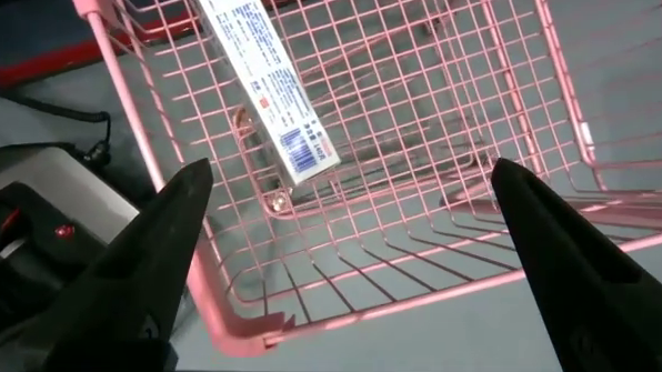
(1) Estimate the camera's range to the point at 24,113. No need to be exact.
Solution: 0.81 meters
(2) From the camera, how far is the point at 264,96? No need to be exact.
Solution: 0.28 meters
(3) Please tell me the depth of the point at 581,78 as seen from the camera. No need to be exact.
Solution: 1.02 meters
